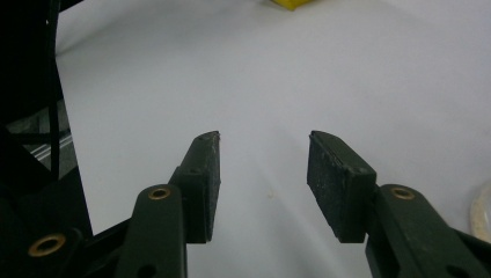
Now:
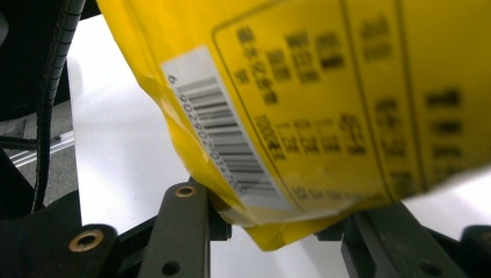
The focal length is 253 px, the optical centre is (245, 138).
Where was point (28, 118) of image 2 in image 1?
[40, 114]
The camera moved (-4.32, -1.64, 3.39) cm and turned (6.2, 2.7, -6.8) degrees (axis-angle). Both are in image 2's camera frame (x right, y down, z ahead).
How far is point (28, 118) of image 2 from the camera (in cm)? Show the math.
Same point in image 1: (40, 114)
Lens distortion: small
Corrected for the turn = (40, 114) rotated by (-6.2, -2.7, 6.8) degrees = (24, 115)
Disparity in x = 24 - 28 = -4 px, too small to triangulate
Depth ≈ 119.9 cm
